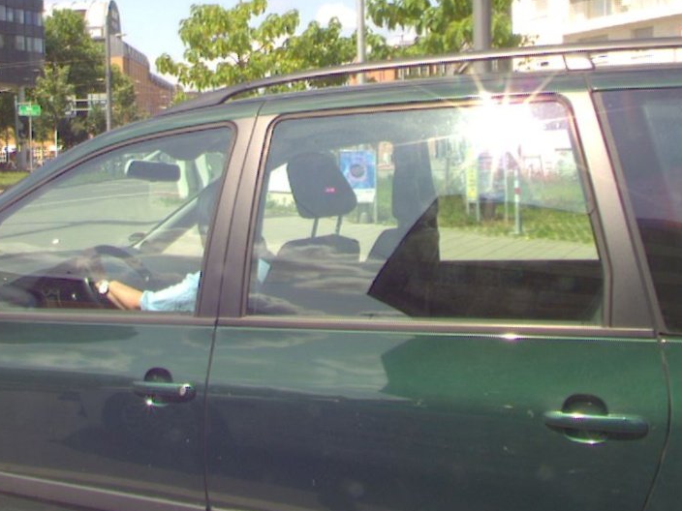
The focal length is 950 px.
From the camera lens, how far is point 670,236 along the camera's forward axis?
6.99 feet

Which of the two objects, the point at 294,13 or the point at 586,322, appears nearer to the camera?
the point at 586,322

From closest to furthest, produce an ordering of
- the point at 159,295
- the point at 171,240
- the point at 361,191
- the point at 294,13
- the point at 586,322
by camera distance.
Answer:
the point at 361,191, the point at 159,295, the point at 586,322, the point at 171,240, the point at 294,13

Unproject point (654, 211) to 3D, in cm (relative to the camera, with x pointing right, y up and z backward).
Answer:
(65, 9, -215)

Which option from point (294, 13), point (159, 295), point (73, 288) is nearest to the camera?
point (159, 295)

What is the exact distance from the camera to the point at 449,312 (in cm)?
389

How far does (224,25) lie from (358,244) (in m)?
24.9

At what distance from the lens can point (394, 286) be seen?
3.22 metres

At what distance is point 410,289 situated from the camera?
130 inches

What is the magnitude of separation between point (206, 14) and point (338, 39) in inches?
379

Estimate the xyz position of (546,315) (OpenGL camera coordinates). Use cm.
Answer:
(75, -21, -374)

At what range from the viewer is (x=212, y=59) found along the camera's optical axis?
2714 centimetres

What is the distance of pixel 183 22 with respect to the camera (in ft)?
88.6

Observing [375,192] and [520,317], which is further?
[520,317]

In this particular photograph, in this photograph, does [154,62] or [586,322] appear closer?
[586,322]

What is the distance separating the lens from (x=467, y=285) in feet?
12.6

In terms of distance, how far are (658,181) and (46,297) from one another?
6.11ft

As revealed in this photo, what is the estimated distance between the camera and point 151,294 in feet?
10.1

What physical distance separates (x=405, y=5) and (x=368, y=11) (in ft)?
2.53

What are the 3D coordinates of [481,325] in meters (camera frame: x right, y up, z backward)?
(0.53, -0.26, -3.87)

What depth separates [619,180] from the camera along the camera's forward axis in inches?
86.2

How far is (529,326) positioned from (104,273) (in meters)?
1.74

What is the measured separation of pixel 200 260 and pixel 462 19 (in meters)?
16.6
